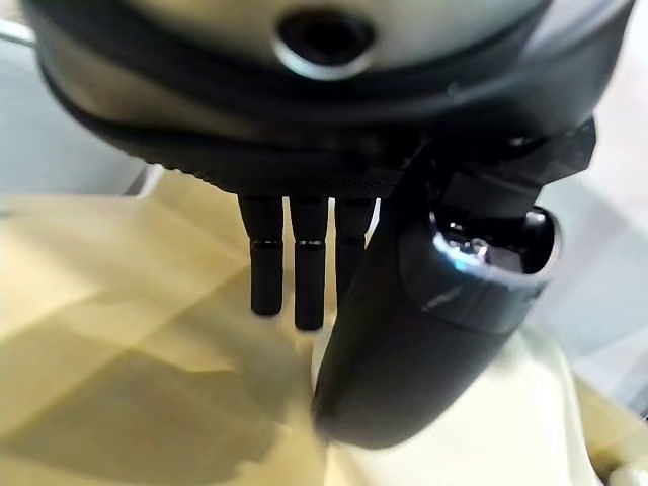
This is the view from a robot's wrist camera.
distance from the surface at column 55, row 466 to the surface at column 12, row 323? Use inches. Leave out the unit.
2.3

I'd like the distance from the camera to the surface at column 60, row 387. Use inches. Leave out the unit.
3.8

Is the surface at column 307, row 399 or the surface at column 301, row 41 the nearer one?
surface at column 301, row 41

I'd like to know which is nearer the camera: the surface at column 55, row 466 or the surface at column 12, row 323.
surface at column 55, row 466

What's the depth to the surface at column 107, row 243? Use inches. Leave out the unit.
6.5

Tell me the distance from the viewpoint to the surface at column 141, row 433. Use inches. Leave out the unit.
3.7

